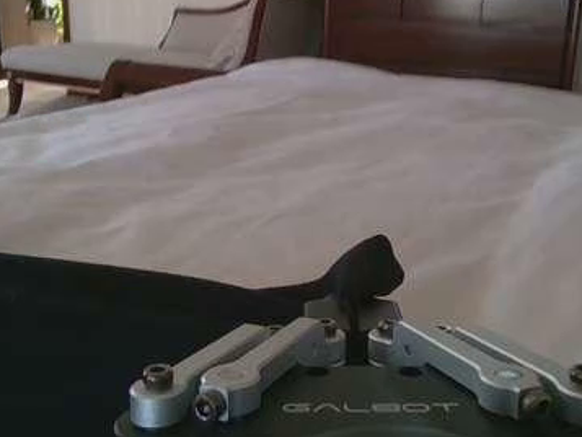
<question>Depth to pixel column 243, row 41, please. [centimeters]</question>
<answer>Roughly 294.4 cm.</answer>
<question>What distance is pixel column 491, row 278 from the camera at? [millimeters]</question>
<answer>409 mm, roughly.</answer>
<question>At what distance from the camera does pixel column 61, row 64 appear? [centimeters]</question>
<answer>It's about 347.8 cm away.</answer>
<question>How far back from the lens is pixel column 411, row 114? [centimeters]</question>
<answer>Depth: 85.5 cm.</answer>
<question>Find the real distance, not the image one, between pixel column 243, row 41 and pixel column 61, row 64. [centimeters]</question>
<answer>It comes to 116.6 cm.</answer>
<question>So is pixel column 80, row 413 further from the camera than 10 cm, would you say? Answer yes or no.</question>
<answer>yes</answer>
